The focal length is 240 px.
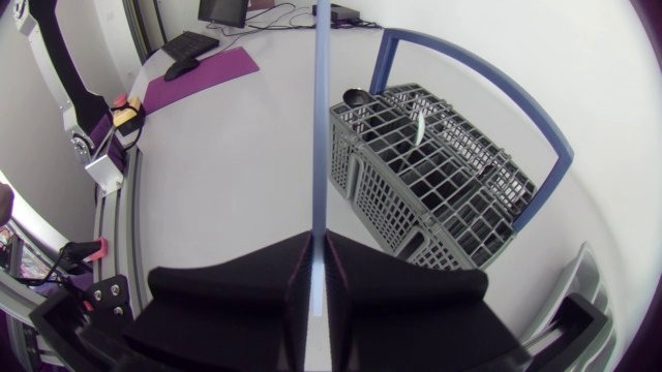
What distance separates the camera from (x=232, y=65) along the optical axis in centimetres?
59.6

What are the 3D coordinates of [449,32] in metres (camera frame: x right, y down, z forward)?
(0.409, -0.455, 0.572)

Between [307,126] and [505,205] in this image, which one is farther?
[307,126]

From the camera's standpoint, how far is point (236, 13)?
66.9 centimetres

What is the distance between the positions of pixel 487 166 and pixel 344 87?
37.4 centimetres

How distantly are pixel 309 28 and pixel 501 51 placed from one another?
70.0 centimetres

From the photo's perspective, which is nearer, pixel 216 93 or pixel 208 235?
pixel 208 235

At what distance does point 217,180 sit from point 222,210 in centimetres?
5.7

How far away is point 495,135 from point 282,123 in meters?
0.457

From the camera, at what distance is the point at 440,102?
263 millimetres

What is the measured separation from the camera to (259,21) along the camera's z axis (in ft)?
3.102

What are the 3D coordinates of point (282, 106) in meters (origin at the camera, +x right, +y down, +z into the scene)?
(-0.078, -0.135, 0.454)

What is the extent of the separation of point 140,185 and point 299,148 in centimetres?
30.2

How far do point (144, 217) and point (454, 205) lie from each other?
16.31 inches

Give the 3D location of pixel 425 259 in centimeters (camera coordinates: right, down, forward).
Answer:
(9.3, 7.7, 18.7)

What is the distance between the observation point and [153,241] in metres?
0.270

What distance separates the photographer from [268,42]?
0.711 metres

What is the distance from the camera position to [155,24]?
8.980 feet

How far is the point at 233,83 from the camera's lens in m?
0.531

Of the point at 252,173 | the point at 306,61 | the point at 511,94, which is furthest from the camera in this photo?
the point at 306,61

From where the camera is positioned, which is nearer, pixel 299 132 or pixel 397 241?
pixel 397 241

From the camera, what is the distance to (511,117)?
0.467m

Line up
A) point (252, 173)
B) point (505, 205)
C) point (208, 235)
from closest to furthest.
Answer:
1. point (505, 205)
2. point (208, 235)
3. point (252, 173)
